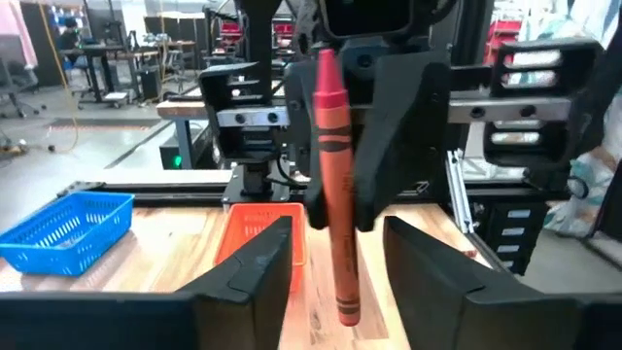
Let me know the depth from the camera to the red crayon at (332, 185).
I'd estimate 91 mm.
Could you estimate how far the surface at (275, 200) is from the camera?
I'd estimate 588 mm.
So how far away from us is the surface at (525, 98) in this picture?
139 mm.
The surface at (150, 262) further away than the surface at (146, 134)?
no
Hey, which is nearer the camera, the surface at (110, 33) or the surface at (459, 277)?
The surface at (459, 277) is closer.
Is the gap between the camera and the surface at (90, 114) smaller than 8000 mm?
yes
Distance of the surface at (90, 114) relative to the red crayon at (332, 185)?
It comes to 5810 mm.
